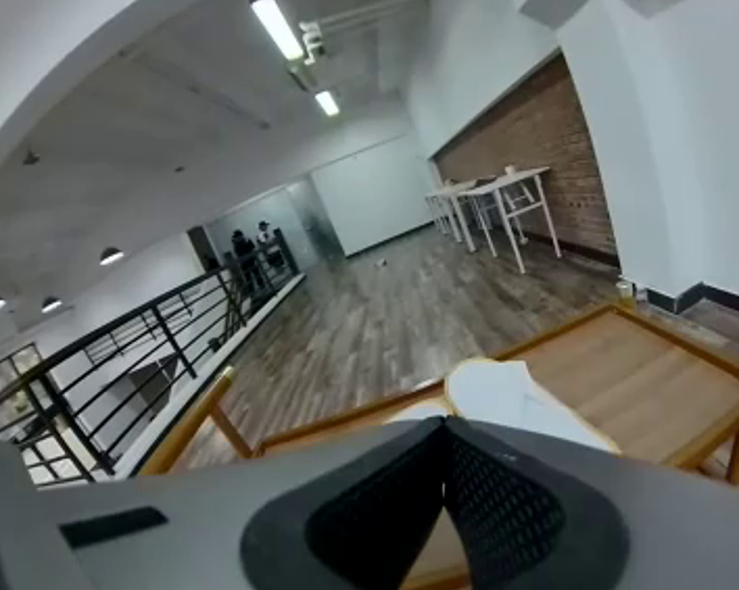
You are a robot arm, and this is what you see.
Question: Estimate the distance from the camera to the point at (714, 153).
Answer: 0.68 m.

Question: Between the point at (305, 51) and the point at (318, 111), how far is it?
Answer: 2.45 m.

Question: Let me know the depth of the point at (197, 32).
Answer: 2.47 m.

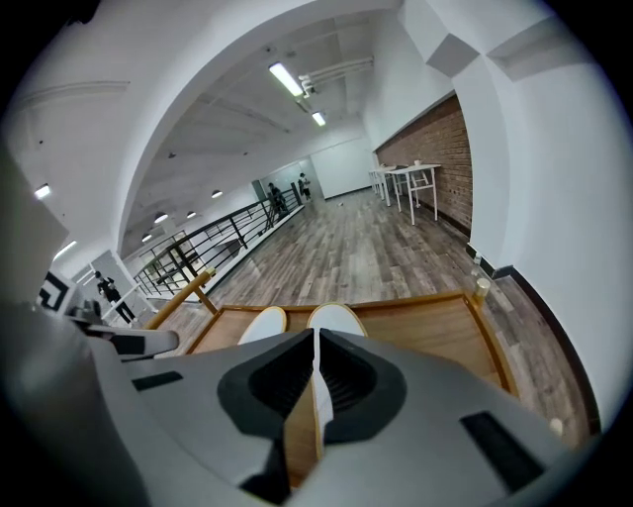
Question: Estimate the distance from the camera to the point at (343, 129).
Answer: 4.20 m.

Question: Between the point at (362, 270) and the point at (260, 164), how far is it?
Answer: 5.54 m.

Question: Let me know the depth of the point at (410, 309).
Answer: 0.24 m.

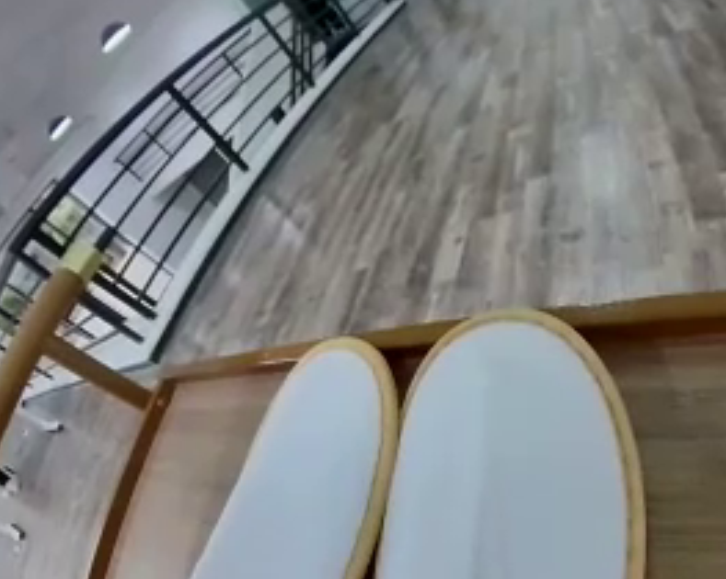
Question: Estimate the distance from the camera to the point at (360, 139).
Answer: 2.65 m.

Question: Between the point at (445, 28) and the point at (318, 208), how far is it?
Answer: 2.42 m.

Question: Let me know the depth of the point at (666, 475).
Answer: 0.11 m.

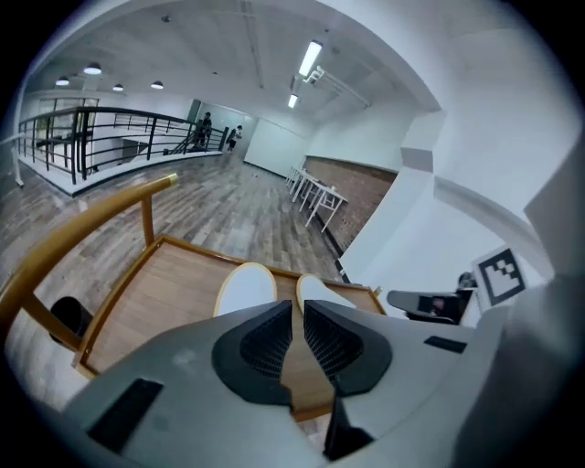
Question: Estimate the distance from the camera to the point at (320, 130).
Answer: 4.55 m.

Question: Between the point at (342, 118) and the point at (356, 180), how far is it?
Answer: 2.45 m.

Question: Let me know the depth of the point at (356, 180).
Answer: 2.22 m.

